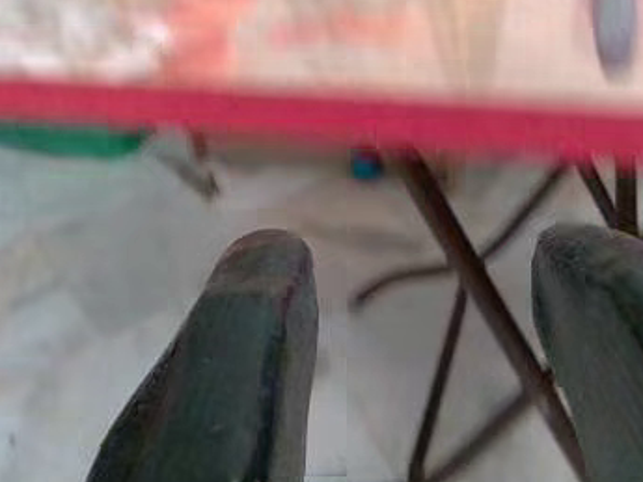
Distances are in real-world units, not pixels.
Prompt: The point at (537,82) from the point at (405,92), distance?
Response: 3.8 centimeters

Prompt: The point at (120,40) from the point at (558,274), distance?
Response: 21.7 centimeters

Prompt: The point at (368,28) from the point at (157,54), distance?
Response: 7.3 centimeters

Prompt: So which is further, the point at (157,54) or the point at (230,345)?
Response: the point at (157,54)

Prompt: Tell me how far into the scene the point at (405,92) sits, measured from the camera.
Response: 21.8 centimeters

